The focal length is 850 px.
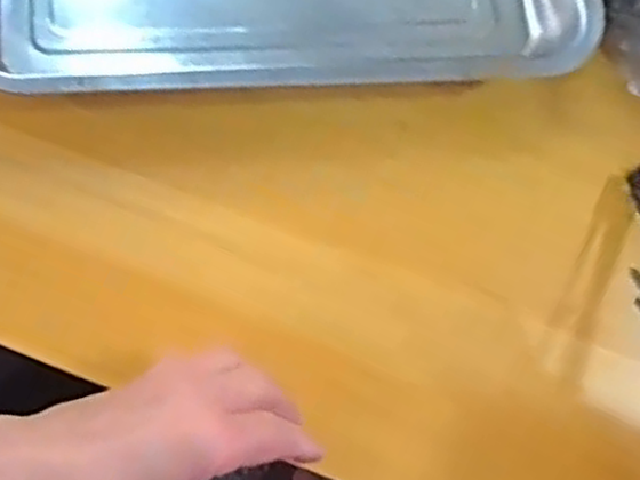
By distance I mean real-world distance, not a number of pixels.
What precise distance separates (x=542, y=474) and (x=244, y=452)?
19.4 centimetres

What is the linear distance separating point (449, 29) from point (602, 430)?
23.4 cm

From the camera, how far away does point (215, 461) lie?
1.102 ft

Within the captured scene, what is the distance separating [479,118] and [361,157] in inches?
2.78

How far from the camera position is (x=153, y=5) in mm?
492

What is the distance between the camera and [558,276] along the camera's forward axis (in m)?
0.496

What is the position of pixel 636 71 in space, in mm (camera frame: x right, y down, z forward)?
(170, -95, 540)

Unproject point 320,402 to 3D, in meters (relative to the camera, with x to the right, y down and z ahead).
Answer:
(-0.003, 0.087, 0.462)

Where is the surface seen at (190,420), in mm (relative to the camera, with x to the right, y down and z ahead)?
(-53, 72, 338)

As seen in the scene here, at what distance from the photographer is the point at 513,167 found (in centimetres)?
50.9

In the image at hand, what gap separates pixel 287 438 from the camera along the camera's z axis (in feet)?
1.214

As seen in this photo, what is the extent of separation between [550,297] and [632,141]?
0.345ft

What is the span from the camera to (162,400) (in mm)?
342

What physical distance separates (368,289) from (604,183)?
0.477 feet

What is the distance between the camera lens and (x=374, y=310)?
0.474 m

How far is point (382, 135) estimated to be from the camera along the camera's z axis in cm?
49.8

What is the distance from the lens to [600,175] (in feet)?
1.702

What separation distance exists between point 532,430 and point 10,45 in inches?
13.62
